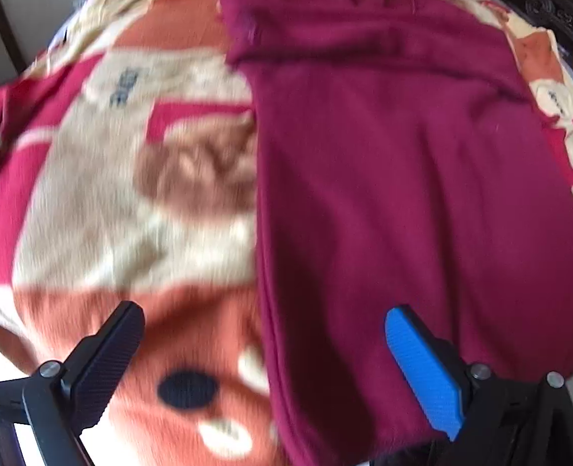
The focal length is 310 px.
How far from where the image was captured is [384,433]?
5.60 inches

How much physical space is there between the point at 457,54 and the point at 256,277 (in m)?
0.371

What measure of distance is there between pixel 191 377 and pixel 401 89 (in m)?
0.300

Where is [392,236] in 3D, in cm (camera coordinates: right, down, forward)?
(6.6, 0.2, 18.2)

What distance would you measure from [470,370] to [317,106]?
22.2cm

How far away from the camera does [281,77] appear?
0.248m

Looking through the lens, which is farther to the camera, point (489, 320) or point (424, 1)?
point (424, 1)

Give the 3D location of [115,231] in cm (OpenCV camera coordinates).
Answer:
(-11.1, 0.0, 17.6)

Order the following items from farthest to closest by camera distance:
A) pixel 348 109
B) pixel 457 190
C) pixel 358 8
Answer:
1. pixel 358 8
2. pixel 348 109
3. pixel 457 190

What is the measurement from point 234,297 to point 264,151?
0.104 metres

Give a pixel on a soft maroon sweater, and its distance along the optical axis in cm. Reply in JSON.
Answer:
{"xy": [415, 177], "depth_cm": 20.0}

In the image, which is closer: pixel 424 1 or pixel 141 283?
pixel 141 283

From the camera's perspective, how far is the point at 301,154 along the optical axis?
0.209 metres

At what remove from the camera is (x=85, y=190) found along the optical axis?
0.181 m

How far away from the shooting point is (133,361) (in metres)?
0.147

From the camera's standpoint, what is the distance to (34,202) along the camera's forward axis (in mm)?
161

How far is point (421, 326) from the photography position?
9.5 cm

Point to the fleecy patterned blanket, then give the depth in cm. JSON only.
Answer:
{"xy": [117, 187], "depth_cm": 19.1}

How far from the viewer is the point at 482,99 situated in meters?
0.256
